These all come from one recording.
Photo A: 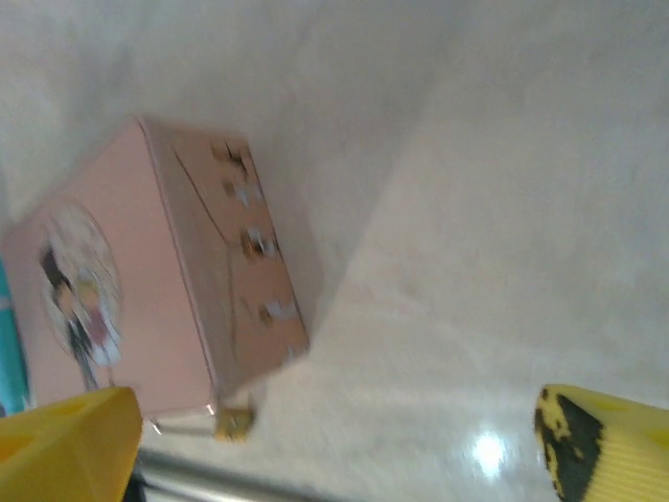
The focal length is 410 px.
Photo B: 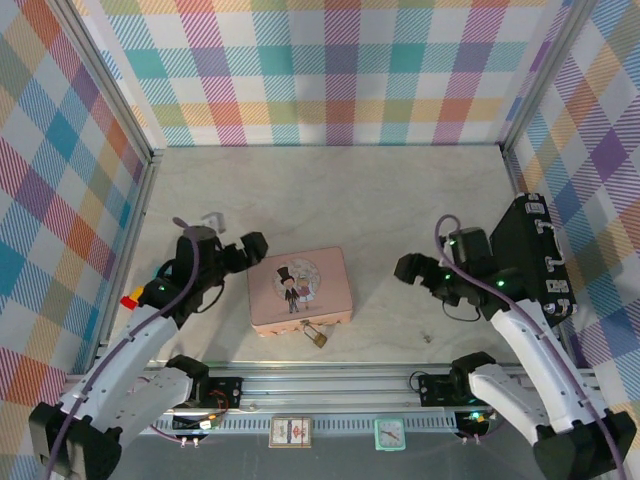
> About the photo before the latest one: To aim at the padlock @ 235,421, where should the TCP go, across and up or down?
Left: 7.6cm, down: 18.9cm
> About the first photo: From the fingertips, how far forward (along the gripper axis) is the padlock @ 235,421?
16.1cm
